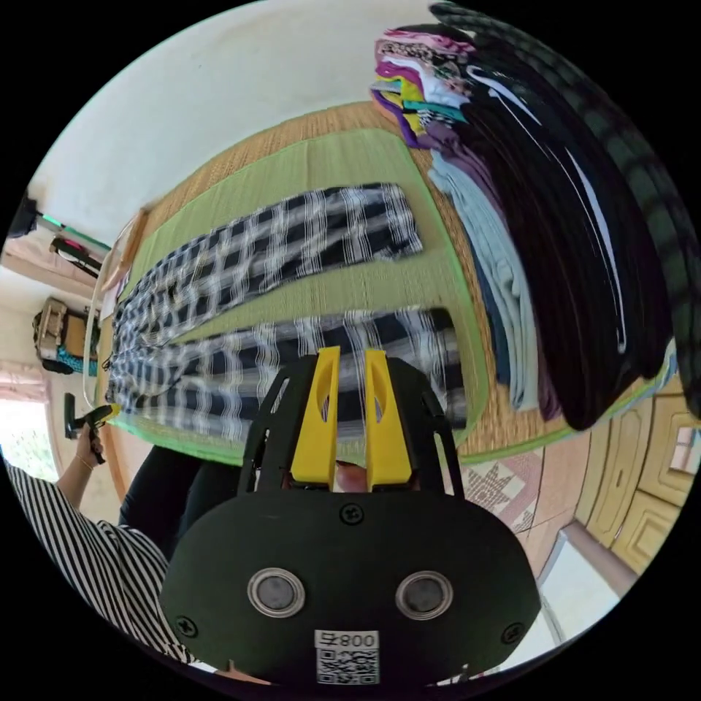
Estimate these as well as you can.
(1) The spot at (534, 388) further away than the spot at (485, 475)?
A. No B. Yes
Solution: A.
(2) What is the depth value of the spot at (196, 258)?
A. 32 cm B. 16 cm
Solution: A.
(3) Estimate the camera's range to the spot at (355, 268).
A. 24 cm B. 45 cm
Solution: A.
